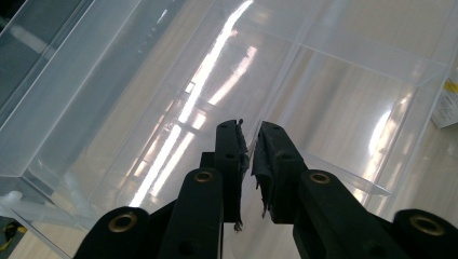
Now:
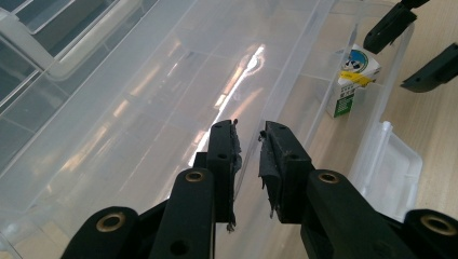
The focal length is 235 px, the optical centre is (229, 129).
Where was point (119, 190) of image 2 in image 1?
hidden
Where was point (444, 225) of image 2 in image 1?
on the gripper
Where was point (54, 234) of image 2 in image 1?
hidden
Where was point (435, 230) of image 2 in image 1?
on the gripper
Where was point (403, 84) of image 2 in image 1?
out of view
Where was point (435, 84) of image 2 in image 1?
out of view
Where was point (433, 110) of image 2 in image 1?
out of view
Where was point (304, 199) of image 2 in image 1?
on the gripper
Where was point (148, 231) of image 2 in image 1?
on the gripper
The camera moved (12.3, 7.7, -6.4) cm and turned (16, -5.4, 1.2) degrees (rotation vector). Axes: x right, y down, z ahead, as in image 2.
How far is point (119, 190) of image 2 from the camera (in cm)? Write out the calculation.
Same point in image 1: hidden, so can't triangulate
Depth by eye ≈ 29.5 cm
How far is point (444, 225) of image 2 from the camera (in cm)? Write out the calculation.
Same point in image 1: it moves with the camera, so can't triangulate
Depth by eye ≈ 5.7 cm
